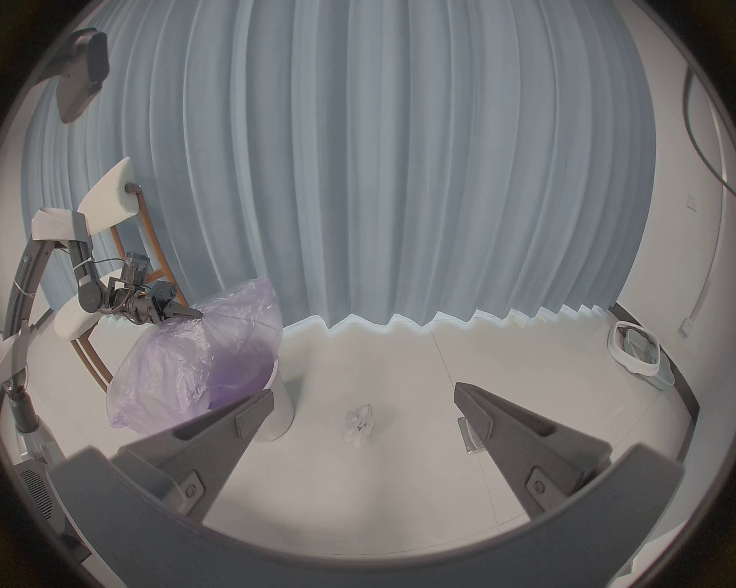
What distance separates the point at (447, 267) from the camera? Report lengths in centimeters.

69.2 cm

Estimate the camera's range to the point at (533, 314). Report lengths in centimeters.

75.0 cm

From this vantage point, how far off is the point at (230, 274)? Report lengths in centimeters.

66.7 cm

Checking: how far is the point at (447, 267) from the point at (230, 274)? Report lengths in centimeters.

82.4 cm

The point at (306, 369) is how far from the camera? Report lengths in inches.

26.2 in

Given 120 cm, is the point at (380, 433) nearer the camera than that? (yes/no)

Yes

